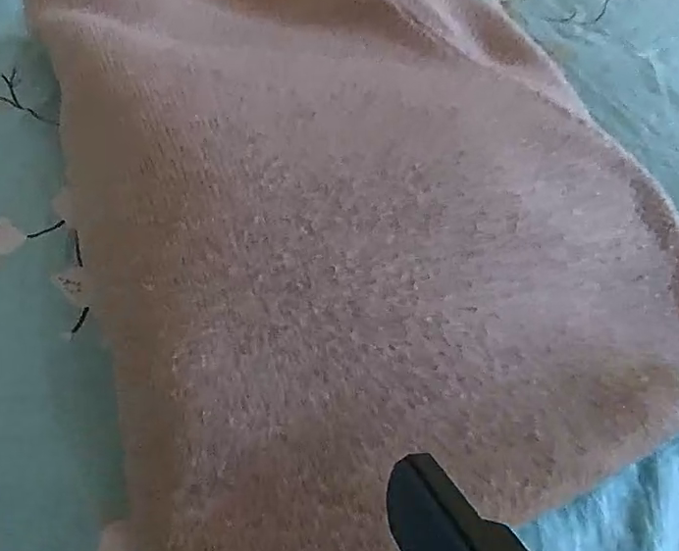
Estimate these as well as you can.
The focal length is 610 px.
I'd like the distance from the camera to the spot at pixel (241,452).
around 14.8 cm
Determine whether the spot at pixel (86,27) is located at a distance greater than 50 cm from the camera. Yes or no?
no
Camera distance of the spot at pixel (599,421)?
around 17.7 cm
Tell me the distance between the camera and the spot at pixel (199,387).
around 15.3 cm
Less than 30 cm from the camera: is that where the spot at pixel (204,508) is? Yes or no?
yes
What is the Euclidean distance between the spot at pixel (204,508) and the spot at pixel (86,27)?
around 20.0 cm
